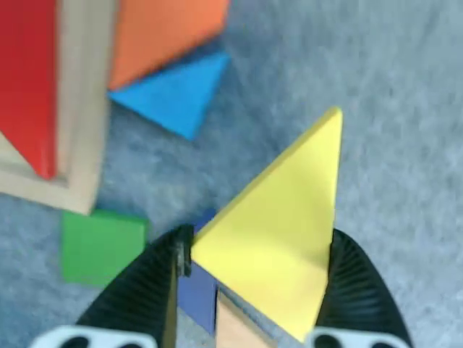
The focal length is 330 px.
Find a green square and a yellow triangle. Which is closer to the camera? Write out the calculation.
Green square: pixel (102, 242), depth ≈ 14.3 cm
Yellow triangle: pixel (264, 246), depth ≈ 11.0 cm
Comparison: 11.0 < 14.3
Closer: yellow triangle
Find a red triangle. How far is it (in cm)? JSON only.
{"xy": [27, 21], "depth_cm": 11.1}
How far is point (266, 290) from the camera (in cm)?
11.6
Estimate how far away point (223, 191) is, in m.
0.145
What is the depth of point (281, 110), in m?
0.132
